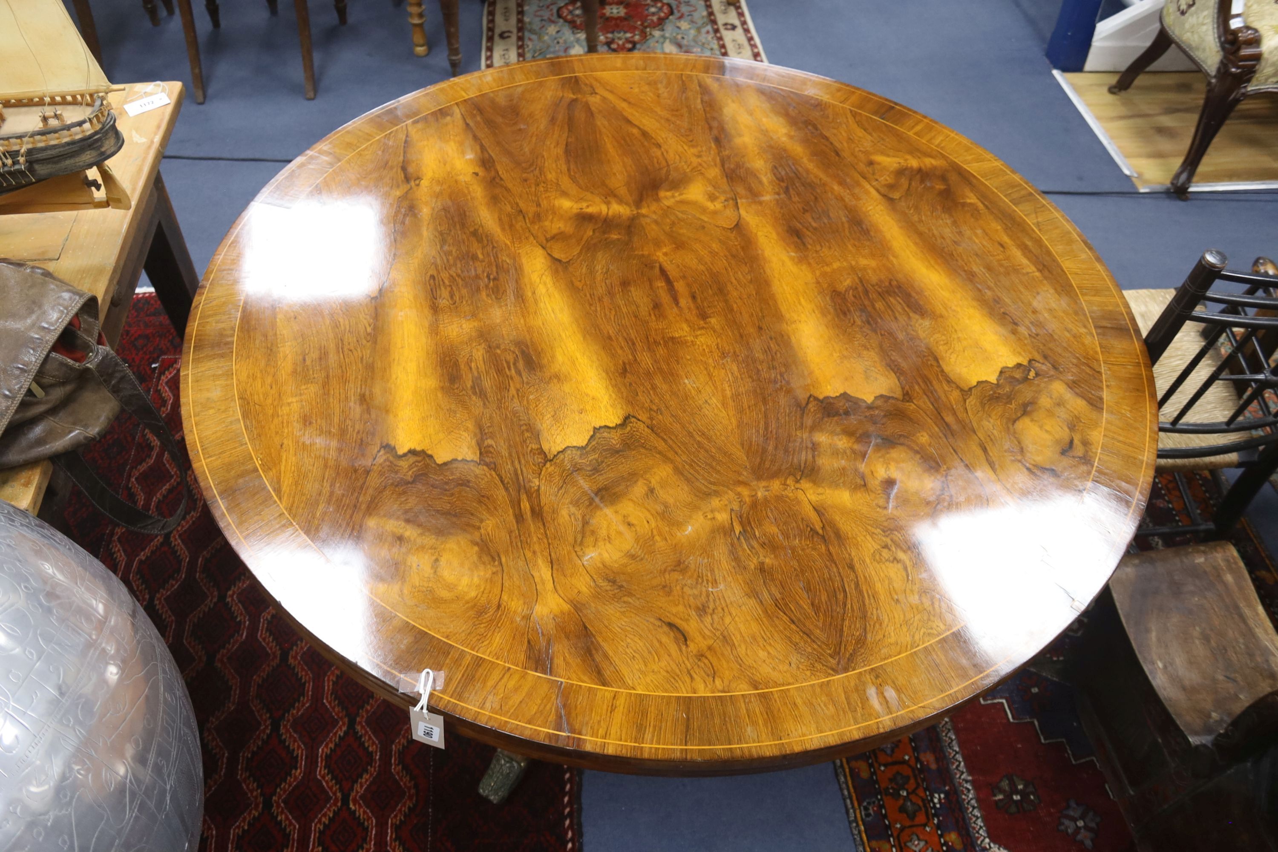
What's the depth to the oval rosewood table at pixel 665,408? Estimated at 1.44 m.
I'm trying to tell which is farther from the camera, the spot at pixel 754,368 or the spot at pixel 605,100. The farther one is the spot at pixel 605,100.
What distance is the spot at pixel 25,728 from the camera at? That's 1.05 m.
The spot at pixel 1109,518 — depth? 1.35 m or so.
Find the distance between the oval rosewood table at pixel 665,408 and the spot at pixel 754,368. Around 0.14 m.
